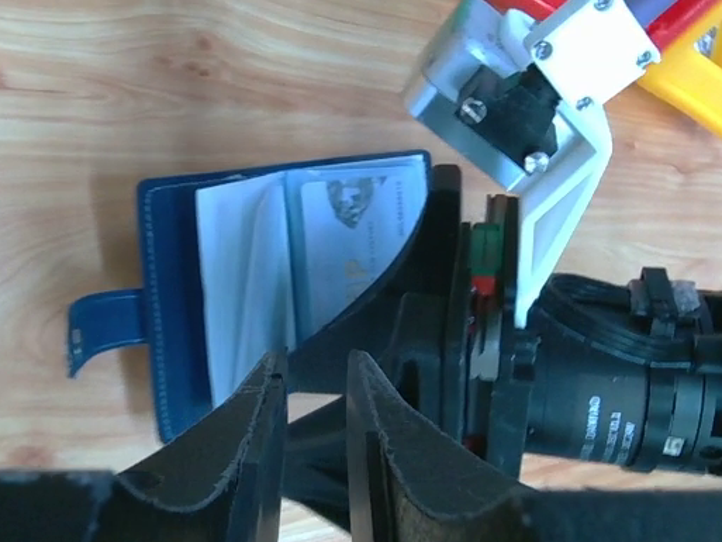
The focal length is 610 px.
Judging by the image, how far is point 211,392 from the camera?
25.0cm

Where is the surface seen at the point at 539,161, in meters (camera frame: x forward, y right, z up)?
(0.147, 0.042, 0.026)

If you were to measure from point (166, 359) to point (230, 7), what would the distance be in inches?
5.74

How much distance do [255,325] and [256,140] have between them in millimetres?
80

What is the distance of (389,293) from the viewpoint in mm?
229

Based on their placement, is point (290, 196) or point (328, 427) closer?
point (328, 427)

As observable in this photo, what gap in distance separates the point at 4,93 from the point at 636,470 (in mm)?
243

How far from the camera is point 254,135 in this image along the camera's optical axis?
10.21 inches

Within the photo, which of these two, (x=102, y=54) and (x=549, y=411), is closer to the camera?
(x=549, y=411)

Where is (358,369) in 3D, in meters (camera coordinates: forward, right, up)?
(0.128, -0.001, -0.021)

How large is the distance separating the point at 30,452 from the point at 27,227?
0.086m

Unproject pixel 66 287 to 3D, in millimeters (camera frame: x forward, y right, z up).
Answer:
(225, -112, -6)

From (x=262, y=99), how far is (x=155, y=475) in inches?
8.36

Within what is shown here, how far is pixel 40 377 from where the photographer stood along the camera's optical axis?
22.2 centimetres

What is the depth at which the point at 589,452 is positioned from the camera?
0.597 feet

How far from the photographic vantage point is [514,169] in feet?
0.486

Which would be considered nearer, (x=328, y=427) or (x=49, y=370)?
(x=328, y=427)

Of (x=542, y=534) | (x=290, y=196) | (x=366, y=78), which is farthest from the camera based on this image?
(x=366, y=78)

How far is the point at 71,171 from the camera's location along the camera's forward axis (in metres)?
0.222

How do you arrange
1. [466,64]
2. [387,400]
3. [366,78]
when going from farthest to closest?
[366,78], [466,64], [387,400]

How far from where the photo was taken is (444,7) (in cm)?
30.6

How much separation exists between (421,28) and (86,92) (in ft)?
0.528

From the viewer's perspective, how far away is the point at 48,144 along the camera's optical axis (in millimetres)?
217
